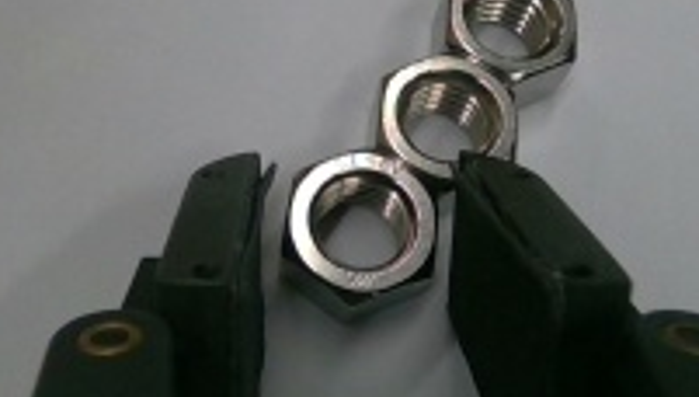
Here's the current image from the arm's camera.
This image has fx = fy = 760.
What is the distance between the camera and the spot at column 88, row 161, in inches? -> 4.6 in
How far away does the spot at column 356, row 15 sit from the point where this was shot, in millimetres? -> 131 mm
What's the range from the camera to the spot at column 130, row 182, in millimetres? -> 116 mm
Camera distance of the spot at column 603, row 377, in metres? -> 0.075 m
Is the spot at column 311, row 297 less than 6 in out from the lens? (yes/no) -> Yes
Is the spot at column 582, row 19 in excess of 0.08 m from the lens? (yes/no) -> Yes
